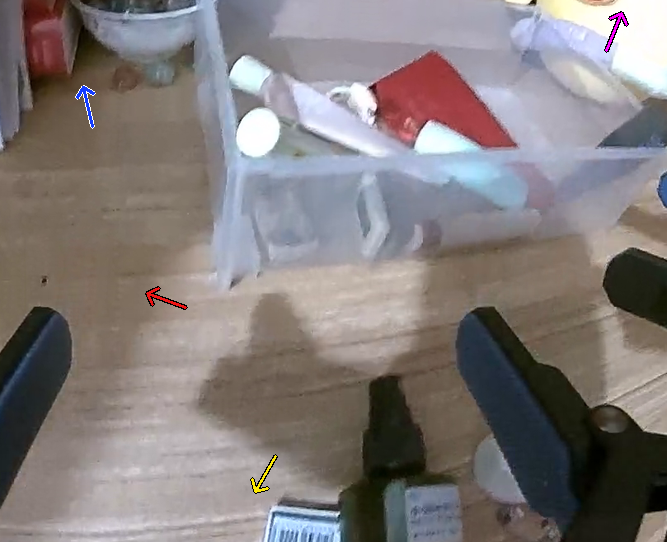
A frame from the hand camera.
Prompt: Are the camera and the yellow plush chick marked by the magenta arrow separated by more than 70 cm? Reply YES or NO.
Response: NO

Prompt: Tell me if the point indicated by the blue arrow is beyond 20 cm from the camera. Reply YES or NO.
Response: YES

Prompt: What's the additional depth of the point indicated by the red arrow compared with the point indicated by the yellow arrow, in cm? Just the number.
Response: 3.6

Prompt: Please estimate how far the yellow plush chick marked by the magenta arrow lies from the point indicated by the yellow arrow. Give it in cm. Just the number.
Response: 39.5

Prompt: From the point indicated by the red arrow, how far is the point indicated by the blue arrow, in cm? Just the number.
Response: 16.4

